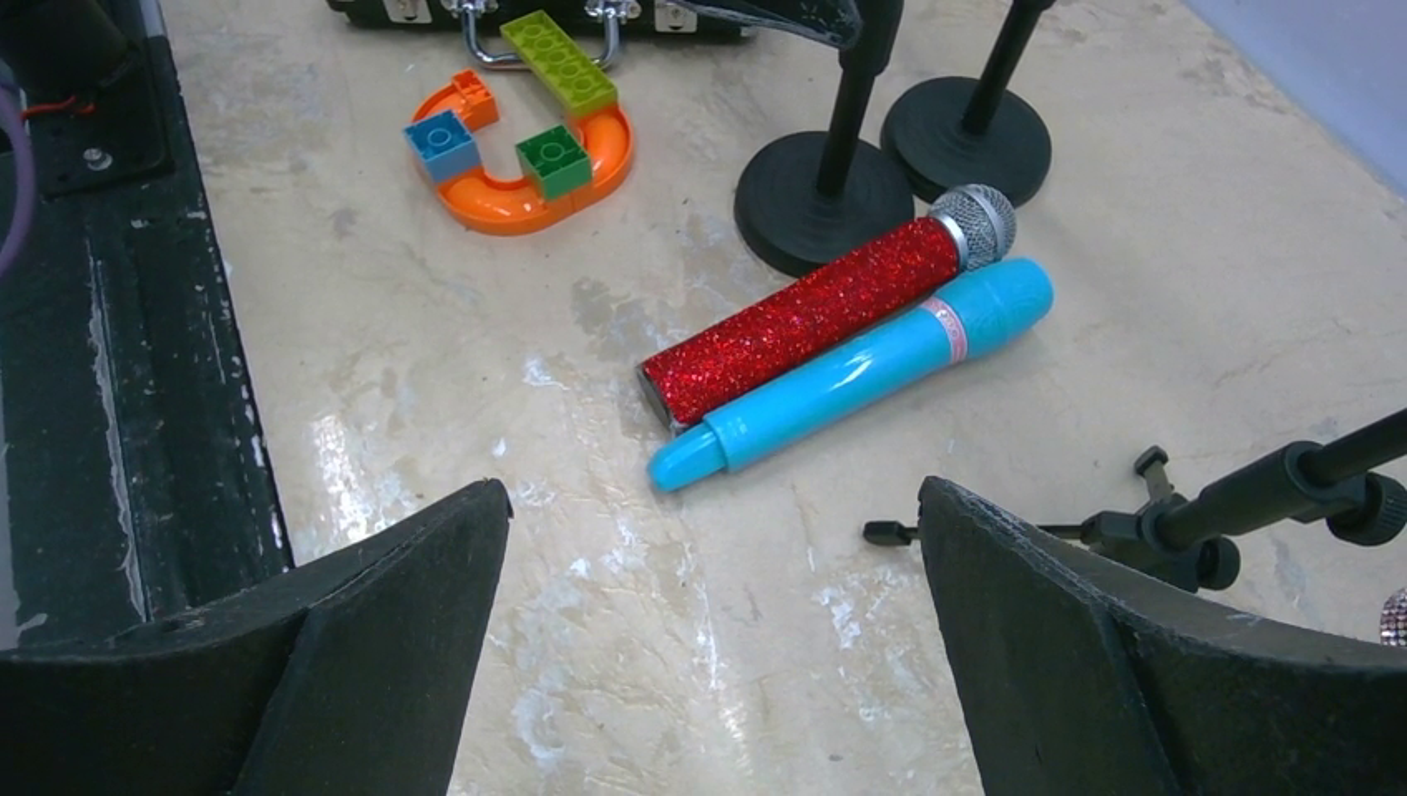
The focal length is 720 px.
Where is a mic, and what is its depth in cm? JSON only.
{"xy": [705, 372], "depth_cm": 36.1}
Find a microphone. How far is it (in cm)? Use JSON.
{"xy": [989, 305], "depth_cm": 37.4}
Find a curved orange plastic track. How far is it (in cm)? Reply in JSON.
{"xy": [495, 206], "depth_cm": 42.5}
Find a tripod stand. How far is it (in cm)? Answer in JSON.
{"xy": [1306, 485], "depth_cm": 20.2}
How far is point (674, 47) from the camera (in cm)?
50.8
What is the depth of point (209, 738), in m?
0.061
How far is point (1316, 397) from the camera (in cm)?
40.5
